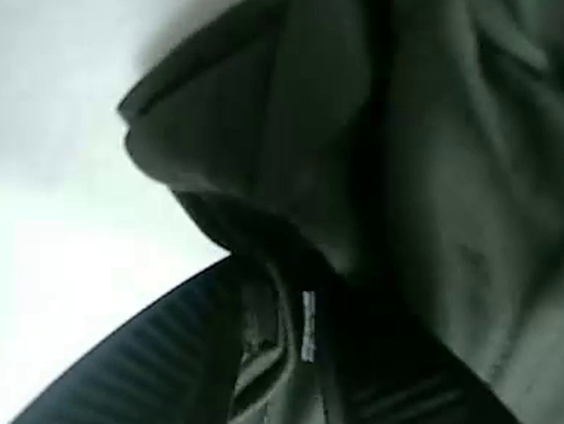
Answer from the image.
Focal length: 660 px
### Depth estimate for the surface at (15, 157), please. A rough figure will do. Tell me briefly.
Roughly 11cm.

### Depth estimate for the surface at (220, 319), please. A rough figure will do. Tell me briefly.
Roughly 11cm.

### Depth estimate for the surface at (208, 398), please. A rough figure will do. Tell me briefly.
Roughly 10cm.

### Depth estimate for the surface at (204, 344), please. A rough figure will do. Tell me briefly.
Roughly 10cm.

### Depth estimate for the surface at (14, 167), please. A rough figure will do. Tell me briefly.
Roughly 11cm.

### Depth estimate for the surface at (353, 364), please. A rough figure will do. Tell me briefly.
Roughly 10cm.

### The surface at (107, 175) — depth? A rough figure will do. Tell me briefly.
Somewhere near 11cm.

